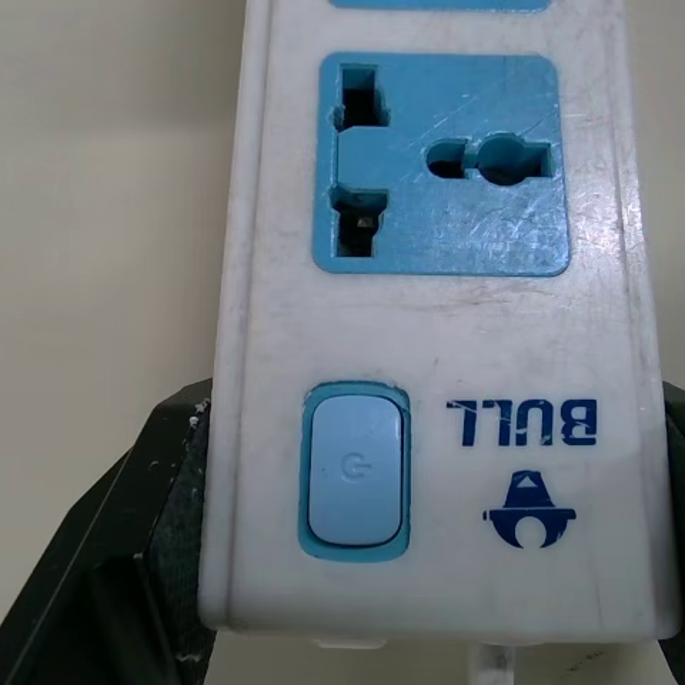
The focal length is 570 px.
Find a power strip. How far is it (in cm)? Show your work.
Pixel: (438, 463)
Endpoints: (220, 321), (652, 321)
Apparent size = 652 - 220 = 432 px
Physical size ~ 5.7 cm
Depth = focal length * physical size / apparent size = 570 * 5.7 / 432 = 7.5 cm
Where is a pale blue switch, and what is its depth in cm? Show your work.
Pixel: (356, 431)
Endpoints: (356, 396), (356, 545)
Apparent size = 545 - 396 = 149 px
Physical size ~ 1.8 cm
Depth = focal length * physical size / apparent size = 570 * 1.8 / 149 = 6.9 cm
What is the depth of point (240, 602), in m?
0.068
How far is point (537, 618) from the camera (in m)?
0.067
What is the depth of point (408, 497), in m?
0.070
